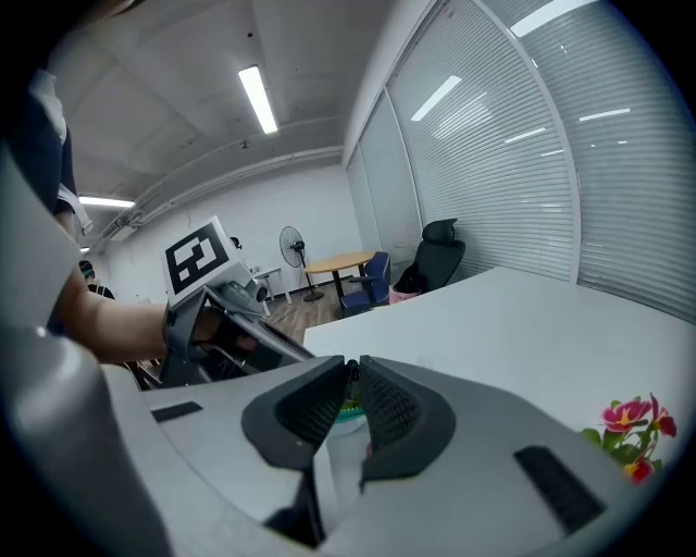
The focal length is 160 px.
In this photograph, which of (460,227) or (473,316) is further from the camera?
(460,227)

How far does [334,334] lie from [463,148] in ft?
3.810

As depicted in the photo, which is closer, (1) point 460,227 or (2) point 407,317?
(2) point 407,317

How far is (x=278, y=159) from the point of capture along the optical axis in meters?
2.496

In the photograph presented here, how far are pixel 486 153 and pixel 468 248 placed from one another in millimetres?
562

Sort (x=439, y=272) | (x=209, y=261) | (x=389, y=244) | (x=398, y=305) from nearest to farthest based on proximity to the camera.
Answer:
(x=209, y=261)
(x=398, y=305)
(x=439, y=272)
(x=389, y=244)

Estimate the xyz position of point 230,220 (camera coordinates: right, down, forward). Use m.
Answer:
(-2.605, -1.195, 2.953)

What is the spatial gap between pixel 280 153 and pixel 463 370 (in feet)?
12.731

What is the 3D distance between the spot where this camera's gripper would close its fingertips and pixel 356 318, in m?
0.495

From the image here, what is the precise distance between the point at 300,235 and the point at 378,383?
3.438m

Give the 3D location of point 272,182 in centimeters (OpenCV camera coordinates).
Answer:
(-163.9, -194.1, 293.7)

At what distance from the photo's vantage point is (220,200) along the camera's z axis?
2.827 metres

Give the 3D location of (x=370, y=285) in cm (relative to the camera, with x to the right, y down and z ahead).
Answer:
(15.1, 7.7, 132.6)

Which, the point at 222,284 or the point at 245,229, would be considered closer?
the point at 222,284

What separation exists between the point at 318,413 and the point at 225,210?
4.178m

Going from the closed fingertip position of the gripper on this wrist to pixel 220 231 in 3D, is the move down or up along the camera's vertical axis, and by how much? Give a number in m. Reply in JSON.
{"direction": "up", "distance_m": 0.092}

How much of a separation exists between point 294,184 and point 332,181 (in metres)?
0.785

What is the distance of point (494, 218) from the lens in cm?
67.4

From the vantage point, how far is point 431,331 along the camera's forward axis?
417mm

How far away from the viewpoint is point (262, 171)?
8.733 ft

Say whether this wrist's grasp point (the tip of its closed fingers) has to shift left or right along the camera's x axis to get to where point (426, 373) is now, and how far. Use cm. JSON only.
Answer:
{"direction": "right", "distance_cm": 4.4}

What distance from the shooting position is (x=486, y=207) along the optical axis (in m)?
0.699

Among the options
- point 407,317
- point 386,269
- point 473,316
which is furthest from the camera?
point 386,269

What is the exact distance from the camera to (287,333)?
80.55 inches

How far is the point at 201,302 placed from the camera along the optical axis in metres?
0.093

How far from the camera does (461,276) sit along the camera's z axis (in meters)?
1.029

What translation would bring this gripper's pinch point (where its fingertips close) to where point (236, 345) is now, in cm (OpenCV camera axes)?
(-8.4, 0.2, 0.2)
